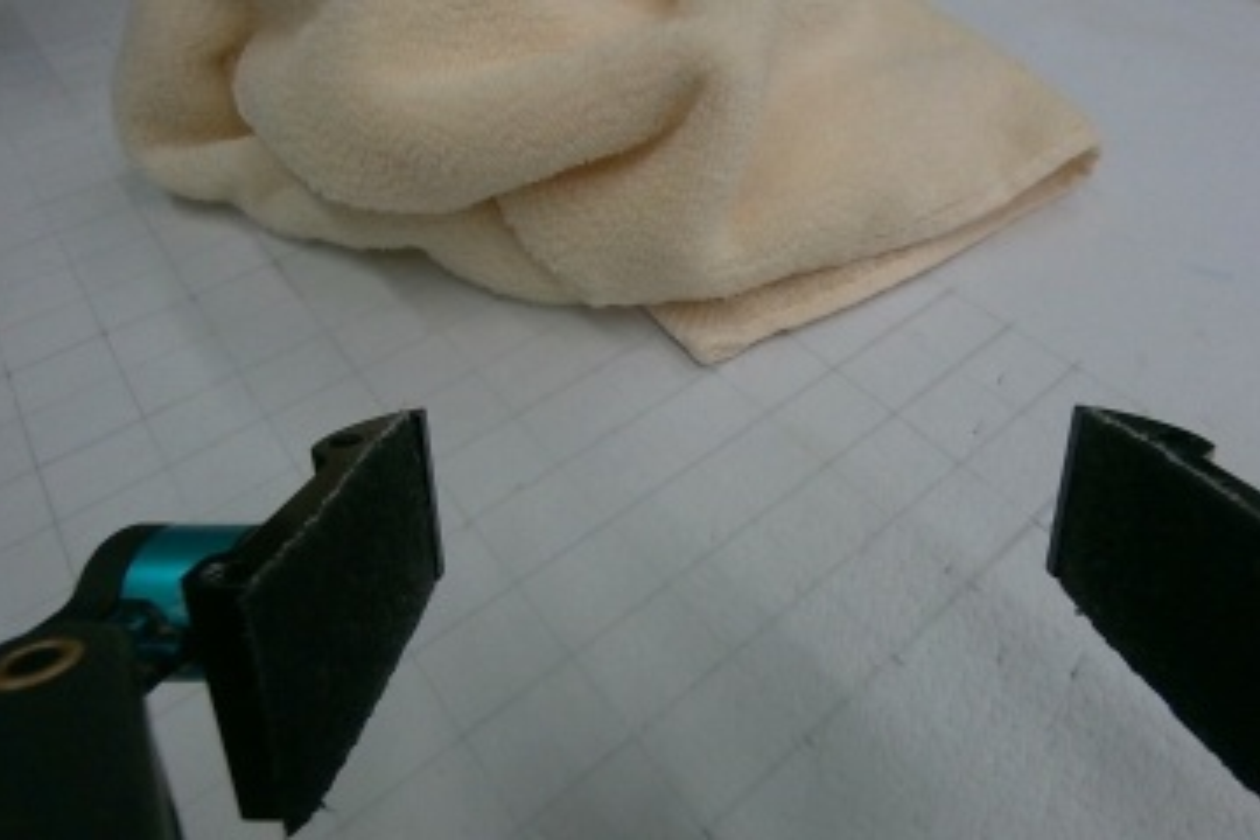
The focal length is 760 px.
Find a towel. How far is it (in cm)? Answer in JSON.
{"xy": [607, 141], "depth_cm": 17.6}
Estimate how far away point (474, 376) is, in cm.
19.2
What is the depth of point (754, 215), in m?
0.193
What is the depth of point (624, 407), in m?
0.186
